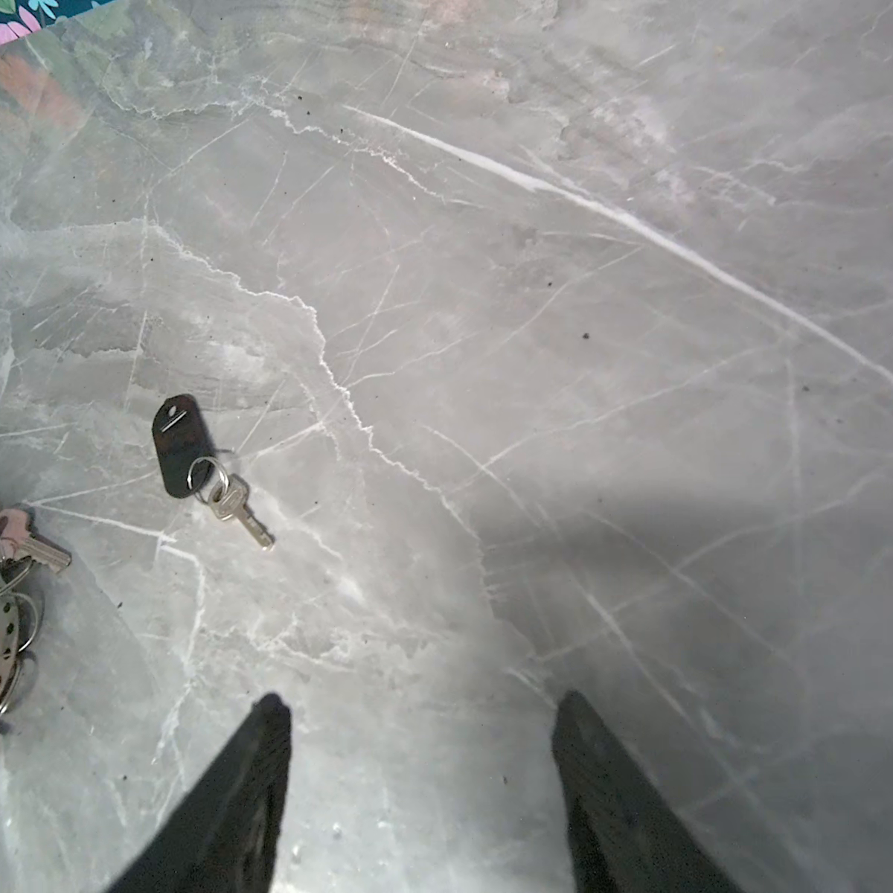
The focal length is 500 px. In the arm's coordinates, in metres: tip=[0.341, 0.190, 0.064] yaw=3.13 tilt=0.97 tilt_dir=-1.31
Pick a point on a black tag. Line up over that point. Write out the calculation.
Black tag: pixel (177, 445)
Spot straight below the gripper: (480, 705)
Offset right in the image ≈ -0.121 m
Offset up in the image ≈ 0.090 m
Image right, in the arm's axes = (cos(yaw), sin(yaw)) = (cos(3.13), sin(3.13)) = (-1.000, 0.012)
Image up, in the arm's axes = (-sin(yaw), cos(yaw)) = (-0.012, -1.000)
Move = offset right × image right + offset up × image up = -0.121 × (-1.000, 0.012) + 0.090 × (-0.012, -1.000) = (0.120, -0.091) m
Goal = tip + move = (0.341, 0.190) + (0.120, -0.091) = (0.461, 0.099) m
Length of the move = √(0.120² + (-0.091)²) = 0.151 m
Lined up before moving (within 0.02 m)? 0.151 ≥ 0.02, so no
